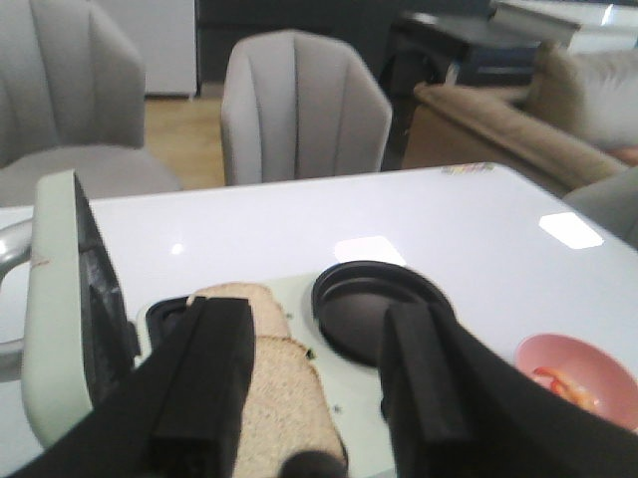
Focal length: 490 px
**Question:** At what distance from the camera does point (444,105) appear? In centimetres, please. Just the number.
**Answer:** 178.4

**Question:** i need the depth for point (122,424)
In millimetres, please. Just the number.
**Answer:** 71

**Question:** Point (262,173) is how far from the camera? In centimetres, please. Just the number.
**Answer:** 137.7

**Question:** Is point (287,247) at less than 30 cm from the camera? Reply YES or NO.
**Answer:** NO

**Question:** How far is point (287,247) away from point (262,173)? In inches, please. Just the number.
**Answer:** 26.3

